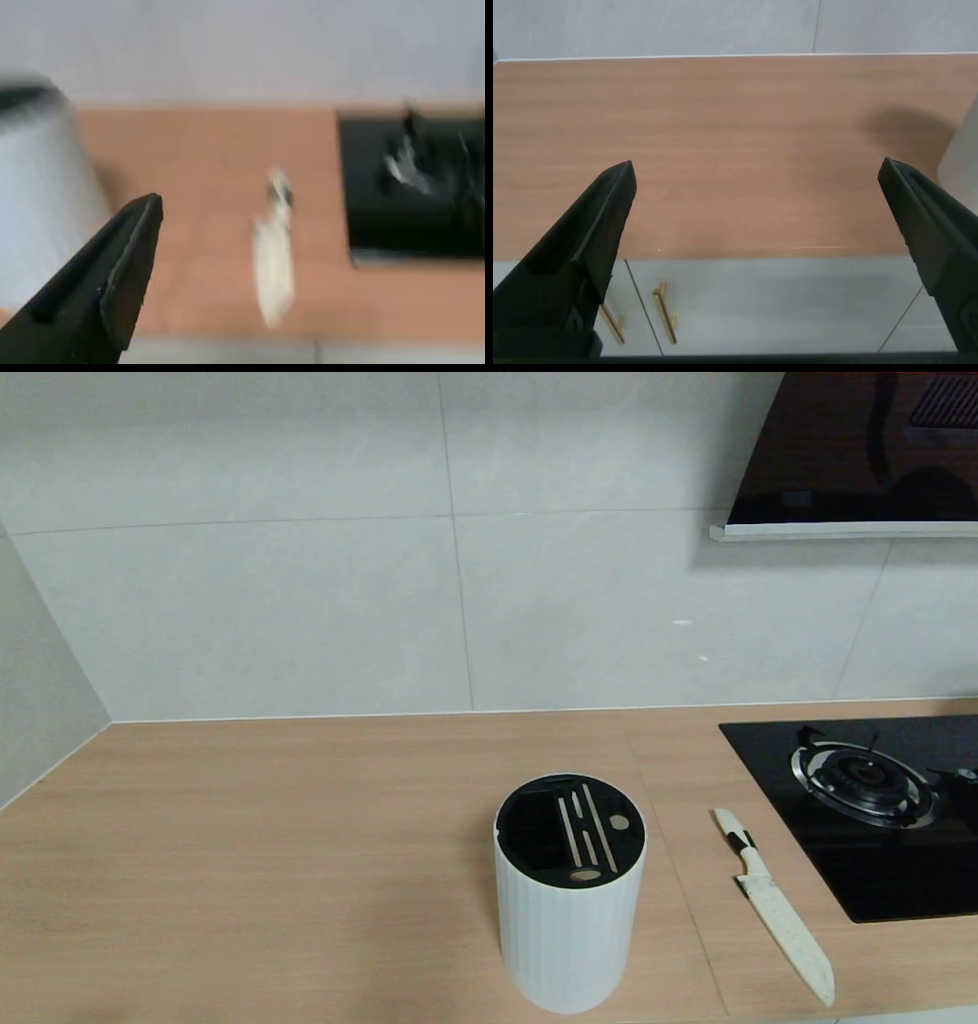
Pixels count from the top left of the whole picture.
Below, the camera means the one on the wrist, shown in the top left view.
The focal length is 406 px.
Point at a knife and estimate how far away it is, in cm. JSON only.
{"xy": [272, 259], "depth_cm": 48.3}
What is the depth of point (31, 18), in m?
0.812
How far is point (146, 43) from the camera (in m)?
0.829
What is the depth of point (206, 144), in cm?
73.5
